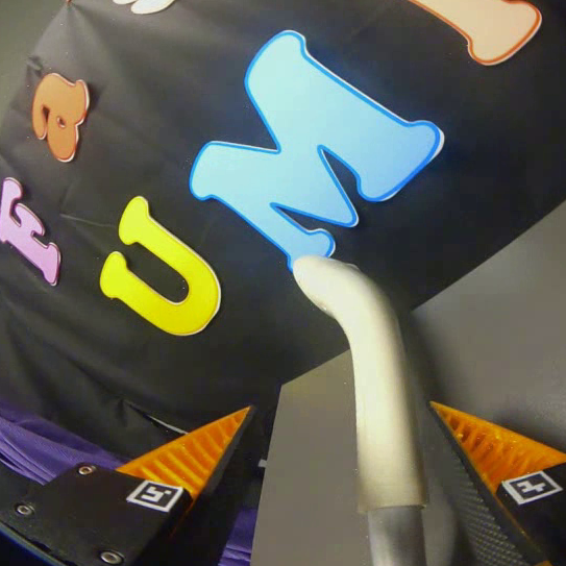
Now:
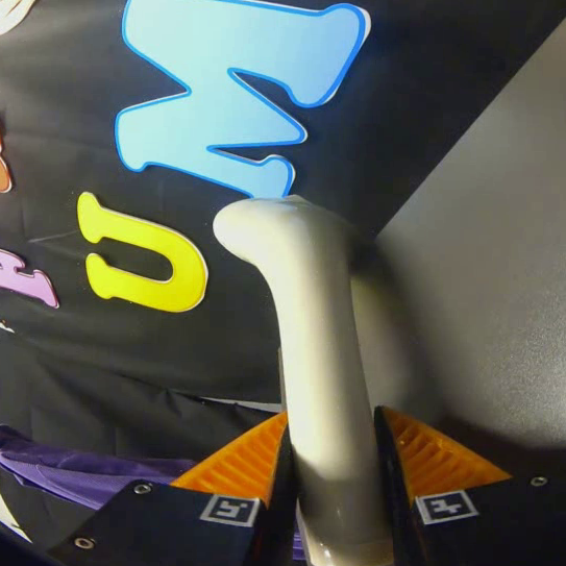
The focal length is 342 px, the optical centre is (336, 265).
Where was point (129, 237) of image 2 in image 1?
[161, 251]
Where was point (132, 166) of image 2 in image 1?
[196, 192]
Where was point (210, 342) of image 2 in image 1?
[189, 371]
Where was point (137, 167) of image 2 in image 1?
[199, 195]
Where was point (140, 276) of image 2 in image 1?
[152, 289]
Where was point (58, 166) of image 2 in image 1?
[127, 163]
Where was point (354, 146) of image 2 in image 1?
[391, 241]
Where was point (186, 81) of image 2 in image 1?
[280, 141]
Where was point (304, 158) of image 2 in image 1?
[346, 241]
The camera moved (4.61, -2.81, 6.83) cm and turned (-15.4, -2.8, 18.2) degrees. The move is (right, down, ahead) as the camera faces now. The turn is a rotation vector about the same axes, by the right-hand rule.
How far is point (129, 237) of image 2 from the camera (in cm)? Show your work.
Match in image 1: (161, 251)
Lens distortion: too large to triangulate
Depth by eye ≈ 54.9 cm
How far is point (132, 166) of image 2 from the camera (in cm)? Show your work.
Match in image 1: (196, 192)
Lens distortion: too large to triangulate
Depth by eye ≈ 44.2 cm
